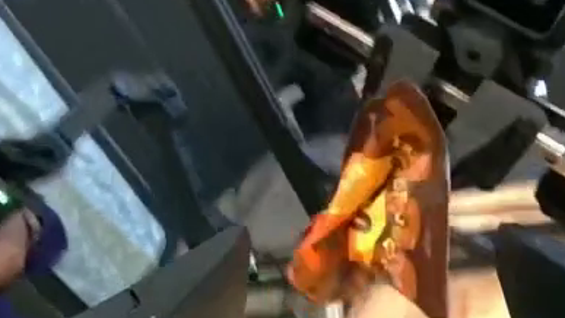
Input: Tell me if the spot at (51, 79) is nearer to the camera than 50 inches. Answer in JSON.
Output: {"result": false}
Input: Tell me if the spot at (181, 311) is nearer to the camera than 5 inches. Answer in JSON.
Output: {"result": true}
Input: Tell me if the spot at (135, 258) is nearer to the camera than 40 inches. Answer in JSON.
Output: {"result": false}
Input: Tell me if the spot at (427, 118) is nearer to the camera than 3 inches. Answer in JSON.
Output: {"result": false}
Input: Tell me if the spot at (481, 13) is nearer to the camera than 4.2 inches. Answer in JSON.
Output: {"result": false}
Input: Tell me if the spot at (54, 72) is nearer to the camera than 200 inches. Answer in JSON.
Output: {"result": true}
